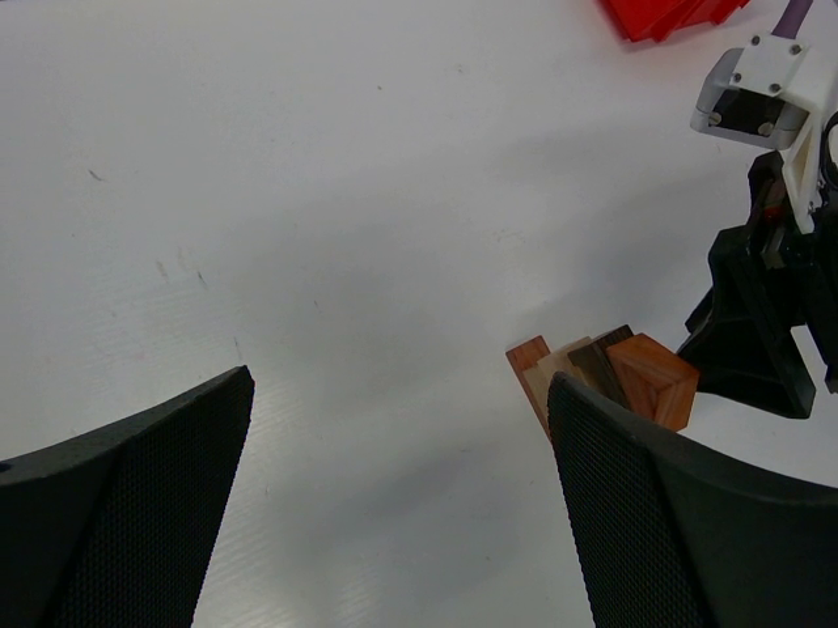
Would you need to slide right to line up with the block at (659, 382)? Reply YES or NO.
YES.

In gripper-forward terms, how far away is the block at (659, 382) from the tips? No need to be exact.
7 cm.

